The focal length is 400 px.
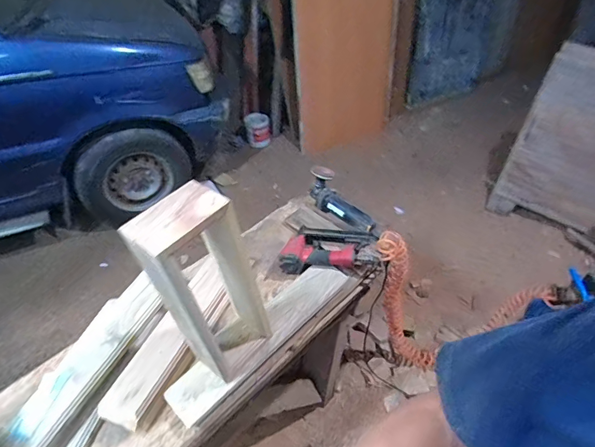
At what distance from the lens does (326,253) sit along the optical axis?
1.113 m

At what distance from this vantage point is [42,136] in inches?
84.66

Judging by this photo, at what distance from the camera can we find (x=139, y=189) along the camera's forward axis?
239.9cm

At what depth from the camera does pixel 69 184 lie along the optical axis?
227.6cm

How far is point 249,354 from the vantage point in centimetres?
90.8

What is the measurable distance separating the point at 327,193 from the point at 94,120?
1.506 meters

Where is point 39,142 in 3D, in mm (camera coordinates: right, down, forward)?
(-1320, -412, 2130)

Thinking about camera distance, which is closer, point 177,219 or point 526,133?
point 177,219

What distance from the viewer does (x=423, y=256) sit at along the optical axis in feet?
6.729

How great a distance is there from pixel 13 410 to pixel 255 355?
20.83 inches

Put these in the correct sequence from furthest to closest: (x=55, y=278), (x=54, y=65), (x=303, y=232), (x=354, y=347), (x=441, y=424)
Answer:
1. (x=55, y=278)
2. (x=54, y=65)
3. (x=354, y=347)
4. (x=303, y=232)
5. (x=441, y=424)

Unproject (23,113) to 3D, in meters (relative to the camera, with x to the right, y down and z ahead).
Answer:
(-1.342, -0.538, 2.047)

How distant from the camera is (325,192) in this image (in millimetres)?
1285

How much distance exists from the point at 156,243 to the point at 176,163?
1938mm

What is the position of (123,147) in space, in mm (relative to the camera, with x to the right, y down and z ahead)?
(-959, -416, 2275)

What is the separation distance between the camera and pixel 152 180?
2.408 meters

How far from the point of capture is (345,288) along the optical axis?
1091 millimetres

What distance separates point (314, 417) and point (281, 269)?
0.629 metres

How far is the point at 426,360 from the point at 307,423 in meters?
0.532

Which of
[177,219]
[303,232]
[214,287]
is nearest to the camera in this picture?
[177,219]

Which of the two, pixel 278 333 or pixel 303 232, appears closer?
pixel 278 333

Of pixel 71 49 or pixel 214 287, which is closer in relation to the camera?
pixel 214 287

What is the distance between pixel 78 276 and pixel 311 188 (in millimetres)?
1608
